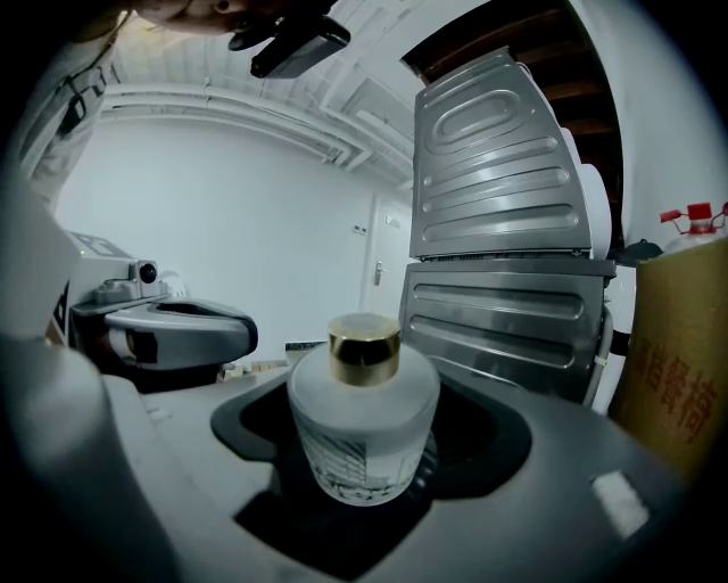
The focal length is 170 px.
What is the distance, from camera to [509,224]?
0.979 feet

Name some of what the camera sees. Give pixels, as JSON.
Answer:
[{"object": "frosted bottle", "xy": [364, 410]}]

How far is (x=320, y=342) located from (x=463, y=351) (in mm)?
1741

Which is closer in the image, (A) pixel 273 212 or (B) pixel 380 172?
(A) pixel 273 212

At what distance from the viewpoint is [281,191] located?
1.480 m

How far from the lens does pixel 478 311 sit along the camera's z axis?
0.347 meters

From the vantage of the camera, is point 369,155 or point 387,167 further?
point 387,167

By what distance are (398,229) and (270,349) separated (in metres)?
2.213

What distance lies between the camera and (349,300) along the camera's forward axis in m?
2.038

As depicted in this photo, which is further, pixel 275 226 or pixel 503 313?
pixel 275 226

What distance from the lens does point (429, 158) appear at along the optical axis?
47.6 cm

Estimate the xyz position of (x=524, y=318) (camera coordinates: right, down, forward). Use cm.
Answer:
(31.1, 6.0, 26.4)

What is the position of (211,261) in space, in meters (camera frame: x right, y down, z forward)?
(-1.361, -0.232, 1.188)

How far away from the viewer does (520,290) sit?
0.908 ft

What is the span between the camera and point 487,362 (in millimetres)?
312

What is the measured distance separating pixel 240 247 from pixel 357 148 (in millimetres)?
1574

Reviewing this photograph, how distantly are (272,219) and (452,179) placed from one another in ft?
5.250

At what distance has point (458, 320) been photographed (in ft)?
1.257
